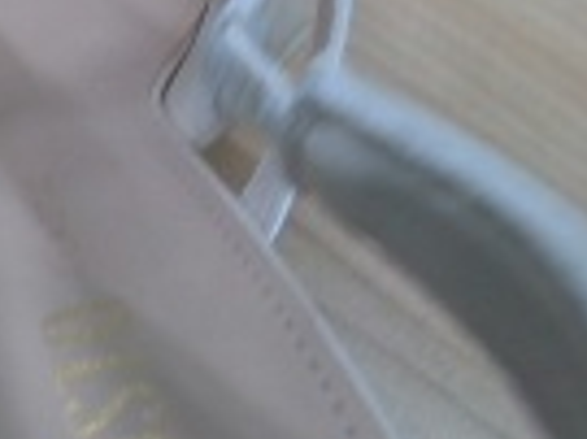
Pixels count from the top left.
(1) Let me know the depth of the spot at (510, 89). Reply in plain English.
Solution: Looks like 7.6 inches.
(2) Can you tell how far the spot at (245, 176) is from the camera? Reply in plain English.
Solution: The depth is 6.7 inches.
(3) How far is the spot at (93, 49) from me, looking through this camera? Reply in plain English.
Solution: Somewhere near 6.6 inches.
(4) Could you check if the spot at (210, 141) is closer to the camera than 10 inches? Yes or no?
Solution: yes
(5) I want to know how far the spot at (163, 54) is from the camera. Reply in plain English.
Solution: The camera is 6.7 inches from the spot at (163, 54).
(6) What's the camera depth reading for the spot at (136, 119)? Reply in plain English.
Solution: Depth: 6.4 inches.
